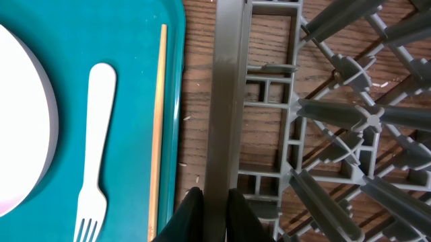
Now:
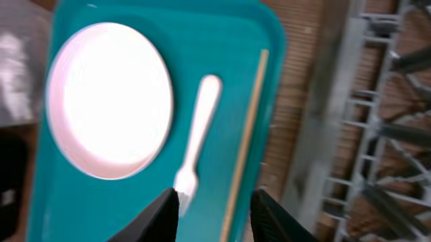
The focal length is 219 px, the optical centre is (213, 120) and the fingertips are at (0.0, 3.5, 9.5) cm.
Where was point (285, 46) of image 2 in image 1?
[185, 18]
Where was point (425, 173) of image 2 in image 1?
[351, 152]
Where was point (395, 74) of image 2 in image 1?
[309, 43]
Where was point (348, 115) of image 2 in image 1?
[266, 95]
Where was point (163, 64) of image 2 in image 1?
[30, 56]
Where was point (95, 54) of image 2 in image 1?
out of view
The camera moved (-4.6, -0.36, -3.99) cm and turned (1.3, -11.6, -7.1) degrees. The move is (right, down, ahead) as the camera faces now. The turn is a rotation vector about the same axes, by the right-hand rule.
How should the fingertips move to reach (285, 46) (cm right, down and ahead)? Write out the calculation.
In image 1: (185, 18)
Lens distortion: small
Without the rotation = (185, 18) rotated by (-1.3, 11.6, 7.1) degrees = (242, 24)
Shift in x = 242 - 285 = -43 px
Pixels from centre = 242 - 213 = 29 px
Depth = (focal length × move right - pixels from centre × move ahead) / shift = (219 × (-4.6) - 29 × (-3.99)) / (-43) = (-1007.4 - (-115.71)) / (-43) = -891.69 / (-43) = 20.7 cm
Right of the camera = (x - centre x) × depth / focal length = (285 - 213) × 20.7 / 219 = 6.8 cm
Down from the camera = (y - centre y) × depth / focal length = (46 - 120) × 20.7 / 219 = -7.0 cm
Offset = (right, down, depth) - fingertips = (6.8, -7.0, 20.7) - (0.0, 3.5, 9.5) = (6.8, -10.5, 11.2) cm
Between the fingers? no
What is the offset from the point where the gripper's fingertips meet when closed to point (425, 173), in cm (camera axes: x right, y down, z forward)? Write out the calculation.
In image 1: (351, 152)
Lens distortion: small, but the parallax is too slight for a reliable depth
Estimated depth ≈ 17.6 cm
Right of the camera ≈ 17.2 cm
Down from the camera ≈ 4.4 cm
Offset = (right, down, depth) - fingertips = (17.2, 4.4, 17.6) - (0.0, 3.5, 9.5) = (17.2, 0.9, 8.1) cm
Between the fingers? no
